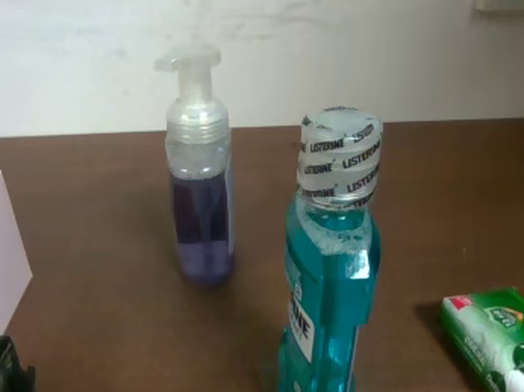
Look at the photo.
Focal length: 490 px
In image terms, the vertical direction the green packet must move to reach the blue mouthwash bottle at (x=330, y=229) is up.
In order to be centred horizontally, the green packet would have to be shifted to the left.
Which way the green packet moves to reach the blue mouthwash bottle, left or right in the image: left.
